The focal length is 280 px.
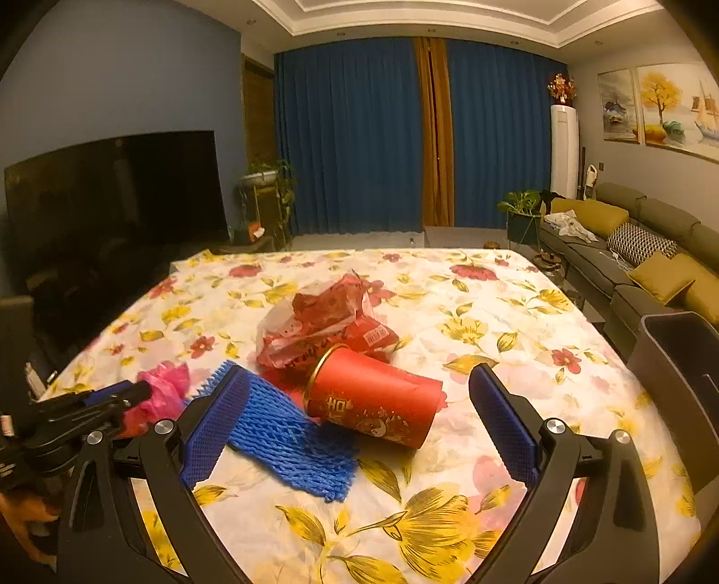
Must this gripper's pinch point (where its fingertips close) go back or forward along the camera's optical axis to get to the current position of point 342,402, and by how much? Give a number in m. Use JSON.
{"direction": "forward", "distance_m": 0.038}

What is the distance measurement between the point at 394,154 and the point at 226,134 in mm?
1818

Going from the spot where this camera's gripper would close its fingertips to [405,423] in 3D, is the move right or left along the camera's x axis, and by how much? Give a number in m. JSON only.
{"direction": "right", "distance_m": 0.029}

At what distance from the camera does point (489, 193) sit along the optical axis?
9.285 feet

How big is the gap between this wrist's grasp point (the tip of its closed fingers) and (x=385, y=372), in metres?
0.058

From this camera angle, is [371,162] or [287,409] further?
[371,162]

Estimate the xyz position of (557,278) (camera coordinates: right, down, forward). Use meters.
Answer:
(0.734, -0.056, 0.835)

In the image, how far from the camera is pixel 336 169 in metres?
2.984

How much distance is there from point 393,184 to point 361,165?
42.8 cm

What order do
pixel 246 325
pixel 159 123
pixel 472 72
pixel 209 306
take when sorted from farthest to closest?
pixel 472 72
pixel 159 123
pixel 209 306
pixel 246 325

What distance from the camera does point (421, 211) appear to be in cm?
307.9

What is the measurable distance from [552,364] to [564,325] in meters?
0.092

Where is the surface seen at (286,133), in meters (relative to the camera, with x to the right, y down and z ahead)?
(-0.853, -1.904, 2.830)

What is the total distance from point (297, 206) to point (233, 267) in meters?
2.886

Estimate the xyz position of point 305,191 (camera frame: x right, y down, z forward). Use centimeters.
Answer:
(-62.7, -122.3, 312.8)

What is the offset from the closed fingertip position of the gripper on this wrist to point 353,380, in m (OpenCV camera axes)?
(-0.004, 0.020, 0.044)

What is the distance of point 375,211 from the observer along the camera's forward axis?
10.332 feet

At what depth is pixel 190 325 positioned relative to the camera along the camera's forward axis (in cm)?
35.5

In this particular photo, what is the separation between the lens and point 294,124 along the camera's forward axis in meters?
2.778

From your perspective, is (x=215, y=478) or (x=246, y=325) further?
(x=246, y=325)

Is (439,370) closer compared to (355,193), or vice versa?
(439,370)

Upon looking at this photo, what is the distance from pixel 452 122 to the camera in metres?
2.553

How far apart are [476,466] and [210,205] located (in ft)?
6.263

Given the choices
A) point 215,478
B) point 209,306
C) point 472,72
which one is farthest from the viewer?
point 472,72

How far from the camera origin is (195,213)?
56.92 inches

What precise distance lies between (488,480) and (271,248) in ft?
6.963

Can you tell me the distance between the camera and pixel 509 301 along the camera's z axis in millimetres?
360
